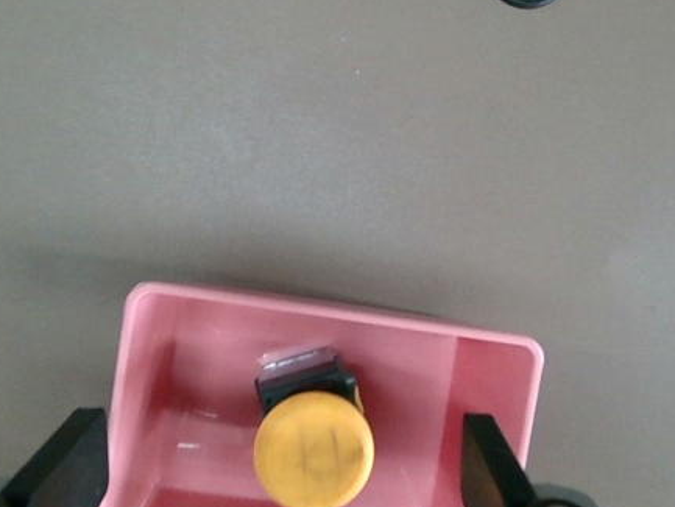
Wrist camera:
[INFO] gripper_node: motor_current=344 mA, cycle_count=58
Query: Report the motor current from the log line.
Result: 344 mA
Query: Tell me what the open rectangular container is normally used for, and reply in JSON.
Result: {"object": "open rectangular container", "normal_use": "holding or storing small items"}
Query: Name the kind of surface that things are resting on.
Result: A plain, smooth grey surface
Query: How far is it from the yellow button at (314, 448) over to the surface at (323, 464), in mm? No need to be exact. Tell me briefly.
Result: approx 6 millimeters
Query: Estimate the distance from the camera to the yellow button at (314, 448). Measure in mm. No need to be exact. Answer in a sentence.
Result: It's about 198 millimeters away.
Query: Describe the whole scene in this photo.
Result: A pink rectangular container sits on a plain grey surface, with a round yellow item attached to a black part and a clear piece inside it. Dark gripper fingers show at the lower left and lower right, and the edge of a small black object peeks in at the top. The rest of the surface is mostly empty.
